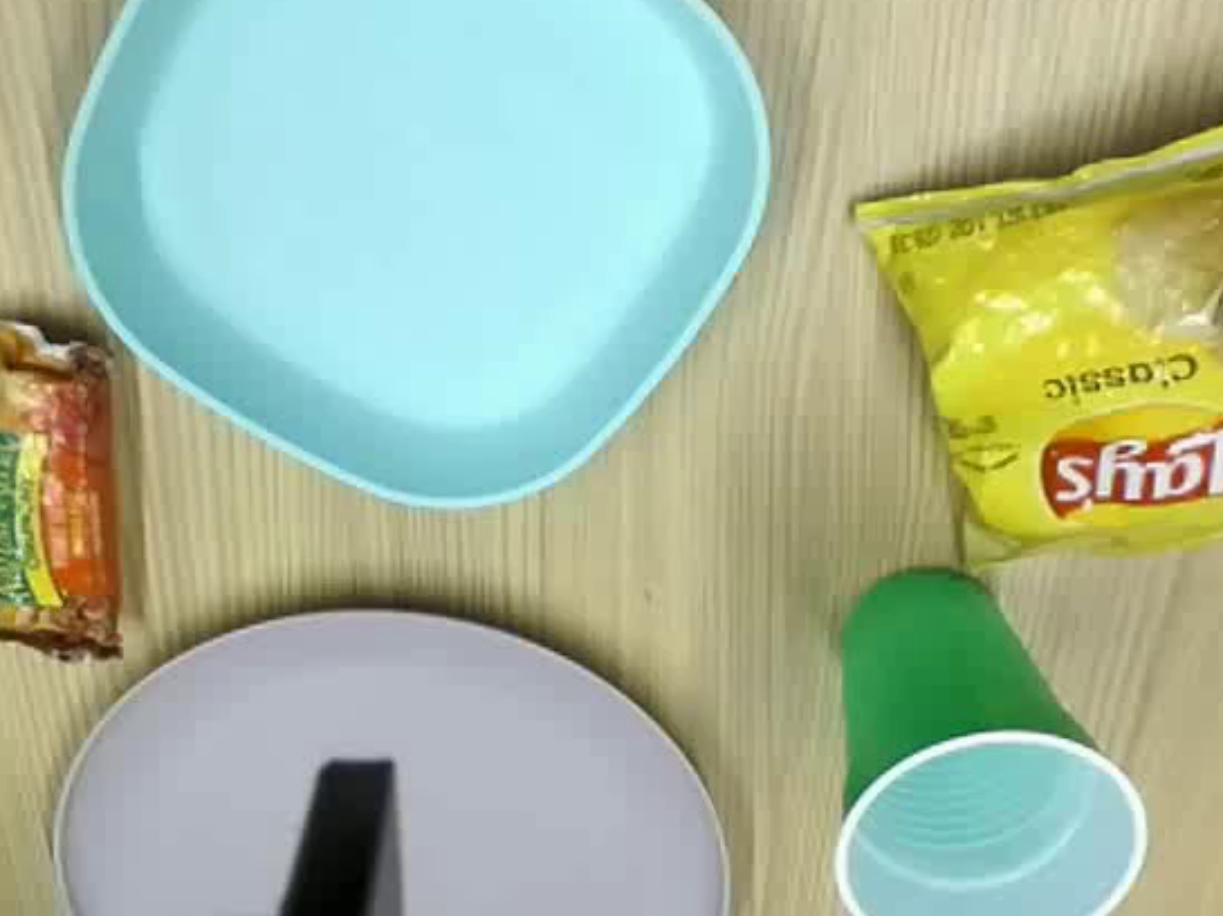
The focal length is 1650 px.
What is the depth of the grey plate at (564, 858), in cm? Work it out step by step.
Actual span ≈ 25.7 cm
Opposite edges: (81, 751), (728, 901)
Apparent span = √((728 − 81)² + (901 − 751)²) = 664 px
Depth = focal length × actual span ÷ apparent span = 1650 × 25.7 ÷ 664 = 63.9 cm
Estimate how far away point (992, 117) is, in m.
0.49
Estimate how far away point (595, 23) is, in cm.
47.7
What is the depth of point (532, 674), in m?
0.60
